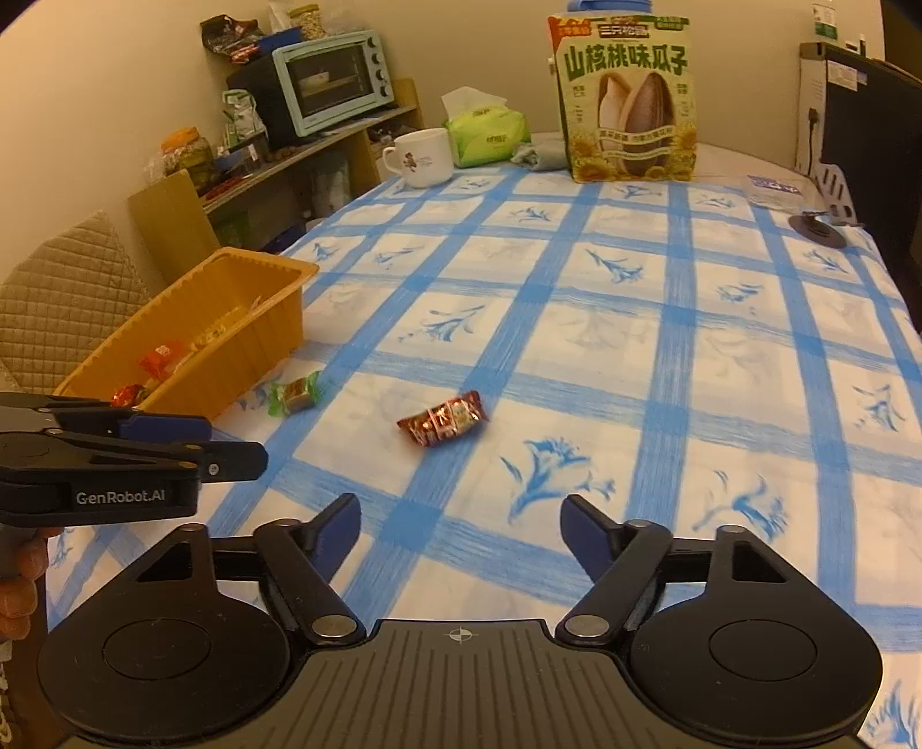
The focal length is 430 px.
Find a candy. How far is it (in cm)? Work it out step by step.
Pixel: (459, 414)
Opposite edges: (410, 435), (481, 406)
Apparent size = sqrt((481 - 410)^2 + (435 - 406)^2) = 77 px
Real size ≈ 4.6 cm
Distance = focal length * real size / apparent size = 430 * 4.6 / 77 = 25.7 cm
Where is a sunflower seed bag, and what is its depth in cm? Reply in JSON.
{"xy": [626, 87], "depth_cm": 41.9}
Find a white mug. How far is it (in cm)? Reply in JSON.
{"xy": [424, 152], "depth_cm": 56.8}
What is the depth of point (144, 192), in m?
0.770
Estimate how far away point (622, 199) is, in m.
0.476
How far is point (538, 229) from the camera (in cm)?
44.1
